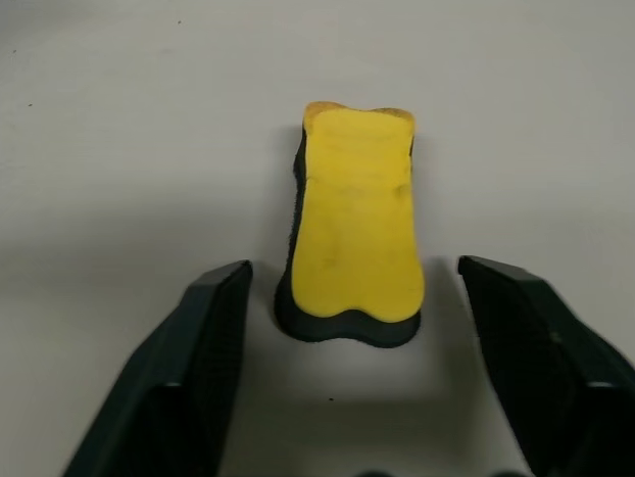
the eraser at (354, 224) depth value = 10 cm
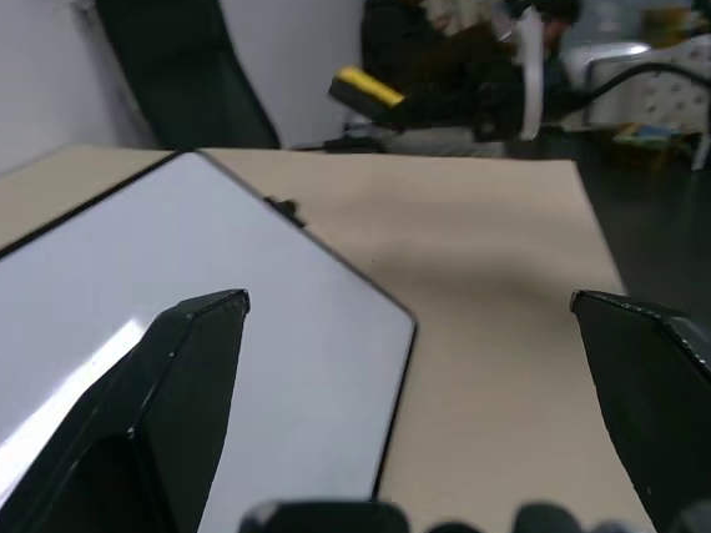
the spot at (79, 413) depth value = 6 cm
